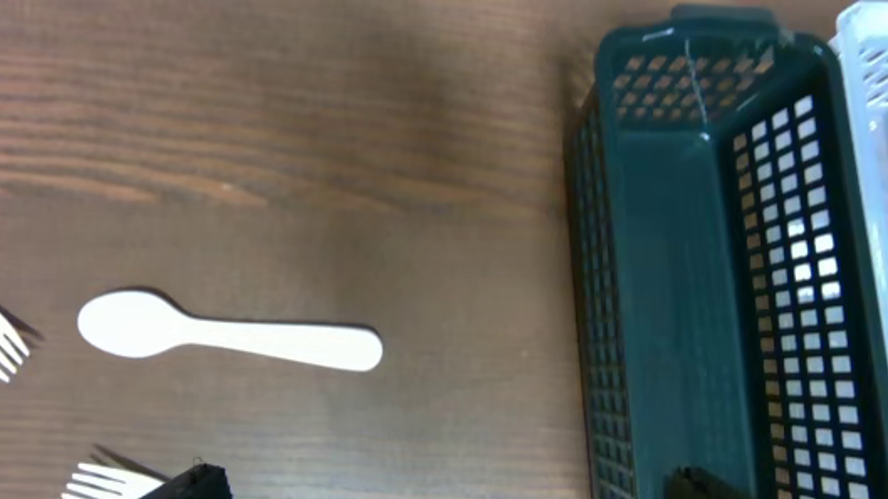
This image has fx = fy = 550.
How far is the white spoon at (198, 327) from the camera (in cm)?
29.1
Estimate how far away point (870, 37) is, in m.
0.310
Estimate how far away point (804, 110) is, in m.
0.285
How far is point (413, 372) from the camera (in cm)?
30.8
